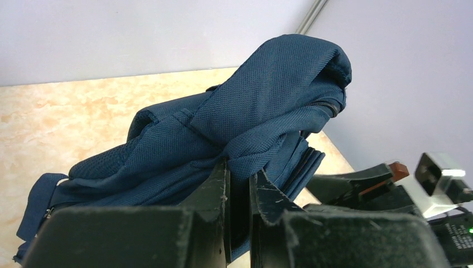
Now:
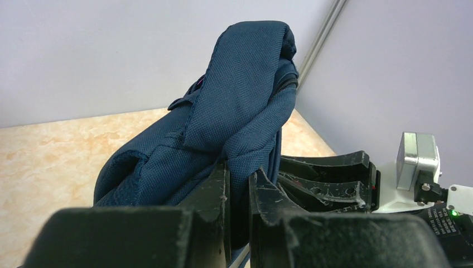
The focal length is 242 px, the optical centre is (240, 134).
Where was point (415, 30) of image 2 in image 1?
[403, 15]
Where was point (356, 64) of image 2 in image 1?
[345, 42]
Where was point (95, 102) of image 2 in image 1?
[90, 64]
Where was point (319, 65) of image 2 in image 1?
hidden
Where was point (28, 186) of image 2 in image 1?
[32, 150]
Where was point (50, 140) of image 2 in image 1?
[46, 104]
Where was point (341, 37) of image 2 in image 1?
[333, 13]
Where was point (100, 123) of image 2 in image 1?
[96, 86]
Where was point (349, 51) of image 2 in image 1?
[340, 29]
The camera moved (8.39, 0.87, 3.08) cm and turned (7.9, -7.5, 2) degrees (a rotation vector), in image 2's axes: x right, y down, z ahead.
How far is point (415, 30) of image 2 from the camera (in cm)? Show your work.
In image 1: (403, 15)
Lens distortion: small
With the camera's turn undone = (403, 15) rotated by (-7.9, 7.5, -2) degrees = (438, 38)
Disparity in x = 438 − 415 = 23 px
Pixels from centre = 438 − 240 = 198 px
Depth = (focal length × move right − pixels from centre × move ahead) / disparity = (242 × 8.39 − 198 × 3.08) / 23 = (2030.38 − 609.84) / 23 = 1420.54 / 23 = 61.8 cm
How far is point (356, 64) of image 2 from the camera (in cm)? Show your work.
In image 1: (345, 42)
Lens distortion: small
With the camera's turn undone = (345, 42) rotated by (-7.9, 7.5, -2) degrees = (377, 70)
Disparity in x = 377 − 356 = 21 px
Pixels from centre = 377 − 240 = 137 px
Depth = (focal length × move right − pixels from centre × move ahead) / disparity = (242 × 8.39 − 137 × 3.08) / 21 = (2030.38 − 421.96) / 21 = 1608.42 / 21 = 76.6 cm
